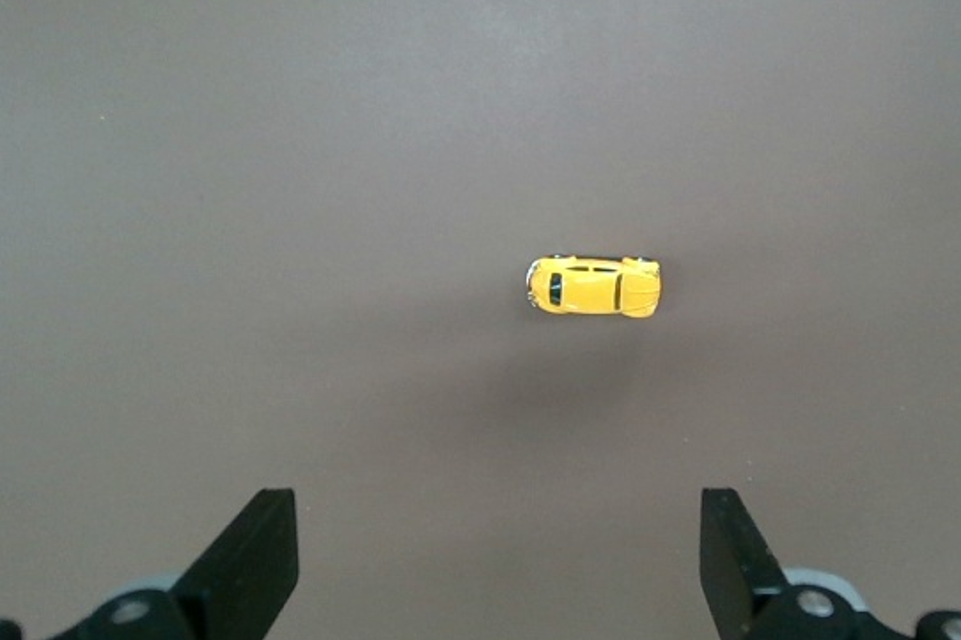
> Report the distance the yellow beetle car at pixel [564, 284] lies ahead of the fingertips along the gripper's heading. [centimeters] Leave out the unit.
38.6
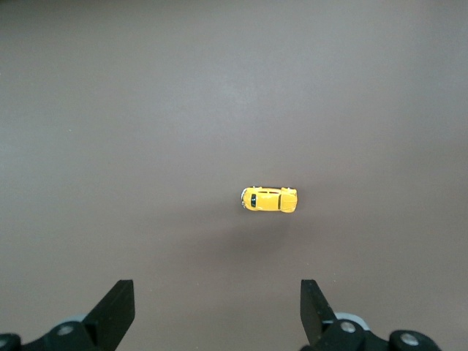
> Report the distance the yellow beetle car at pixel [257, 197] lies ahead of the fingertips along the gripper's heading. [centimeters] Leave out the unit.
38.2
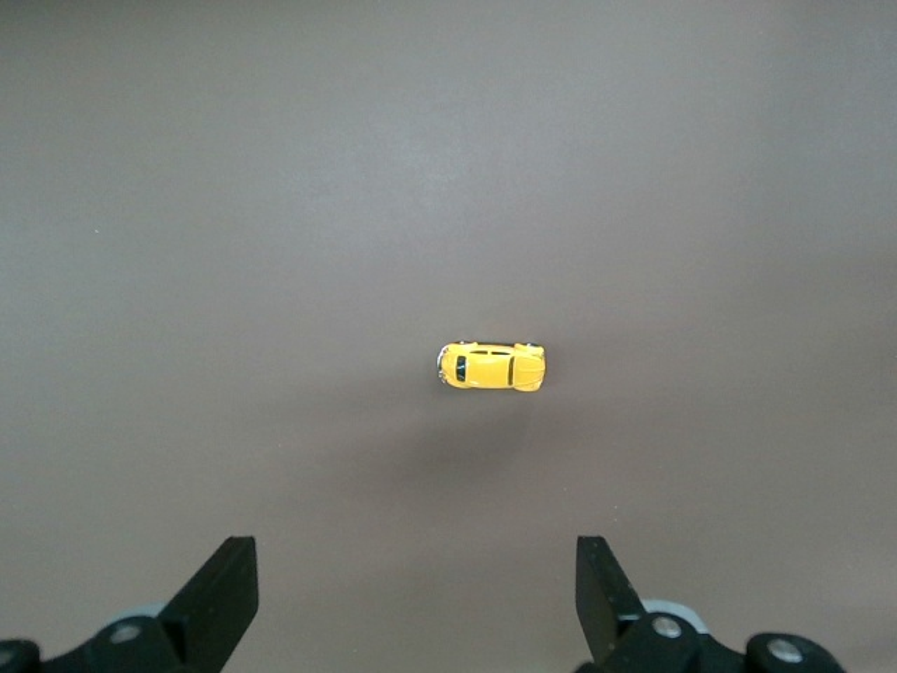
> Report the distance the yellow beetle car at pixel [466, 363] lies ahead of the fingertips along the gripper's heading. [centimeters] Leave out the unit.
38.1
